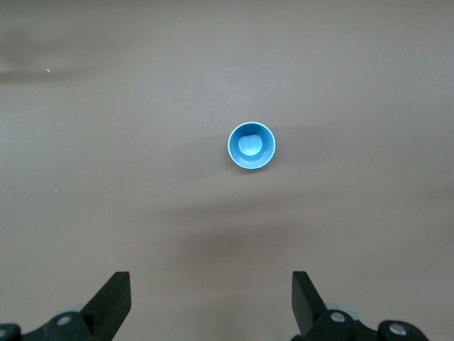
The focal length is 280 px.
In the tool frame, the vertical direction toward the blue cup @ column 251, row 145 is up.
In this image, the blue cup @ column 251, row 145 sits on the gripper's right.
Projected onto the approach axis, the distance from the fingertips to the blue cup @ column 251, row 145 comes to 16.2 in.
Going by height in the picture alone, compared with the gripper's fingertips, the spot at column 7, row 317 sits lower.
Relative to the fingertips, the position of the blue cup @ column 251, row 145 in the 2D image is higher.
